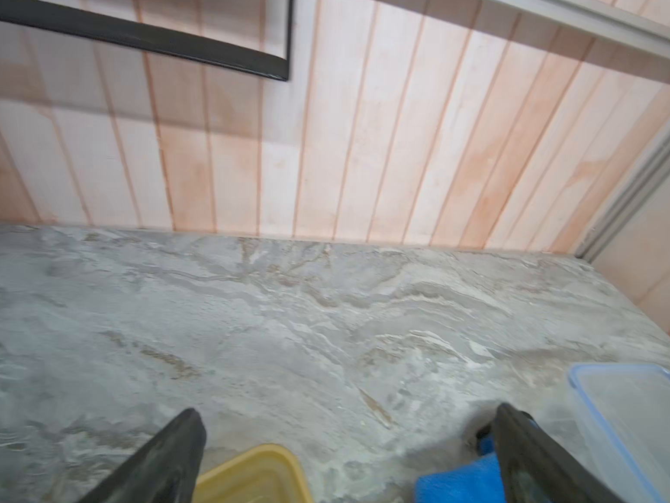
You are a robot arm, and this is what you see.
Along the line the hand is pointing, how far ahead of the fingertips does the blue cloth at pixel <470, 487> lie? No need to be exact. ~0.07 m
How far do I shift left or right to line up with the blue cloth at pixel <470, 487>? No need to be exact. 0.10 m to the right
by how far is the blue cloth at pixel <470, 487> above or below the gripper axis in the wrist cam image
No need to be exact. 0.18 m down
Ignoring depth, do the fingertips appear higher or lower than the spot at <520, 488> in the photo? higher
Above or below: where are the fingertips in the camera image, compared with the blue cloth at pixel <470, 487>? above
